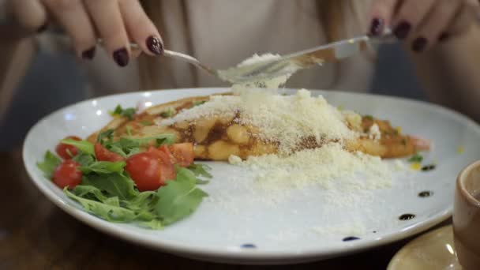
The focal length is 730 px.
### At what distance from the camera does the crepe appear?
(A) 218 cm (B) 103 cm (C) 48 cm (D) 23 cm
C

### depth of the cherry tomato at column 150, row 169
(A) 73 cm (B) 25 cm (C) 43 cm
C

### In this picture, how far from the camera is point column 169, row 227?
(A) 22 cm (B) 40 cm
B

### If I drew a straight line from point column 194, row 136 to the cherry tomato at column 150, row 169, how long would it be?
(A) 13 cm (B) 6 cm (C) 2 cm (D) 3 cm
B

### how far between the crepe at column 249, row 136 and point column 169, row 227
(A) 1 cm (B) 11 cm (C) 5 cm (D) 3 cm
B

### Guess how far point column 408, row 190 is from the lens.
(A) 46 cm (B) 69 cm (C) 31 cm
A

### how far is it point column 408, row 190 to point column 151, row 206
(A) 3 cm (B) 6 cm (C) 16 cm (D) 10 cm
C

